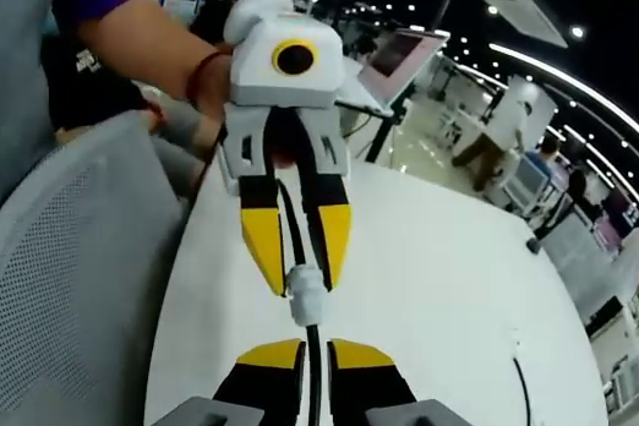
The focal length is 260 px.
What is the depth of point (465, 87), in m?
4.533
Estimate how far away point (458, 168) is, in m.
3.683
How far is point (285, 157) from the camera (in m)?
0.202
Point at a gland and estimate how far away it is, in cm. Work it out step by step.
Position in the image: (306, 294)
Edges: (301, 265), (313, 324)
Size in the image = sqrt((313 - 301)^2 + (324 - 265)^2) = 60 px
Physical size ≈ 3.3 cm
Distance from the camera = focal length * physical size / size in the image = 260 * 3.3 / 60 = 14.3 cm
